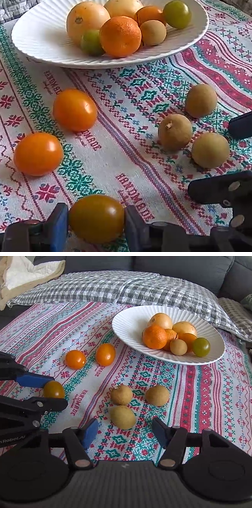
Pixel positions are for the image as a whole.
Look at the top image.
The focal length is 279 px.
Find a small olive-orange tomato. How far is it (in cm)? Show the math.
Location: (96, 218)
Endpoints: (96, 194), (96, 244)
Apparent size = 244 − 194 = 50 px
Real size ≈ 2.7 cm
Depth = focal length × real size / apparent size = 279 × 2.7 / 50 = 15.1 cm
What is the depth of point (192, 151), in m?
0.185
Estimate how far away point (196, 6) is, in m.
0.270
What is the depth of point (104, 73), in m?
0.260
